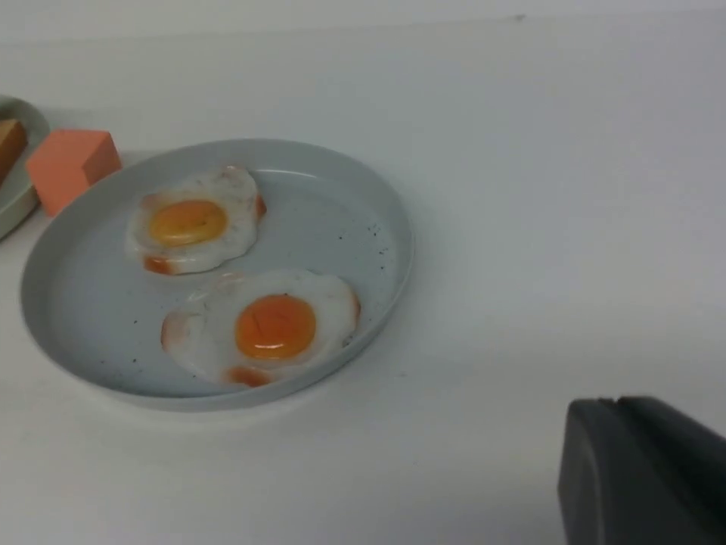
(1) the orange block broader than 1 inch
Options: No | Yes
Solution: Yes
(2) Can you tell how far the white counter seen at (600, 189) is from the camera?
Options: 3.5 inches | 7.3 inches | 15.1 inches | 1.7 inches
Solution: 15.1 inches
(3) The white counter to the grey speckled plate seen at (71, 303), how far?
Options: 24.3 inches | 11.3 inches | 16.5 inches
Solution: 11.3 inches
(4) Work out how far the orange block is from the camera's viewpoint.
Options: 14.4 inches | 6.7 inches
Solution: 14.4 inches
